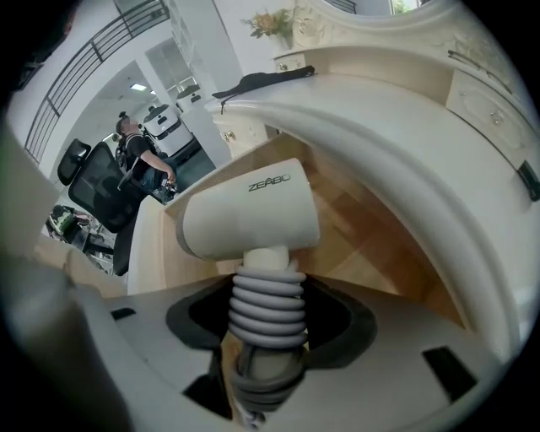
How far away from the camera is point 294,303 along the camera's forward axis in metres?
0.064

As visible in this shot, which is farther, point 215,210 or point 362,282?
point 362,282

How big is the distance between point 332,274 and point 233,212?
135mm

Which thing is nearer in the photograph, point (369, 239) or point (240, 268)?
point (240, 268)

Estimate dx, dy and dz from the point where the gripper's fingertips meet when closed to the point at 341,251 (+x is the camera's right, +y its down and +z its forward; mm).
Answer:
(95, -6, 37)

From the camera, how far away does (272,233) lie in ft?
0.236

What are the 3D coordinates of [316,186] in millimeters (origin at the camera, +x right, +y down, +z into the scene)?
(78, -47, 205)

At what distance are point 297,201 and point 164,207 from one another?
0.177 m

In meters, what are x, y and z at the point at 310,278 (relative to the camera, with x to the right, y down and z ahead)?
(0.028, 0.045, 0.082)

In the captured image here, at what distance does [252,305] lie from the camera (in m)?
0.064

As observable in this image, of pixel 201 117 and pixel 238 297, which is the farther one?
pixel 201 117

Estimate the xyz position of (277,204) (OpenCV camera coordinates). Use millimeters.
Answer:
(4, -5, 68)

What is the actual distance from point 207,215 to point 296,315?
0.267 feet

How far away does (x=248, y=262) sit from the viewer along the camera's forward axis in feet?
0.248

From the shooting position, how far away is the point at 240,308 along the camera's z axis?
0.065m

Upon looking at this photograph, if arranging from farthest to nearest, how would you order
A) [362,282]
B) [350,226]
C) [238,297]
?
[350,226], [362,282], [238,297]

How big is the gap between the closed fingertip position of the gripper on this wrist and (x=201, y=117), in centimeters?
123.8

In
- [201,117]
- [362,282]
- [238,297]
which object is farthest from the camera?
[201,117]

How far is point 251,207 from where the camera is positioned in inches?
2.78

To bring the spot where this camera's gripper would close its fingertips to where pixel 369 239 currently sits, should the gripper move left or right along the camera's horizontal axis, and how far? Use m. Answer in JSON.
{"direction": "right", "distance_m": 0.134}

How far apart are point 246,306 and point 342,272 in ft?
0.395

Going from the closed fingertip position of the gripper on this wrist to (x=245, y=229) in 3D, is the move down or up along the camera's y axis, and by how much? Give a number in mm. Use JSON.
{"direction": "up", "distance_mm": 44}

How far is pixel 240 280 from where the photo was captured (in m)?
0.071

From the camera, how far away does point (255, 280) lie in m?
0.070

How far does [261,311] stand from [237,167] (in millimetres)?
166

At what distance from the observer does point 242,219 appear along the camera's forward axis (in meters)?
0.072

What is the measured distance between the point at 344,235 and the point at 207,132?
1247mm
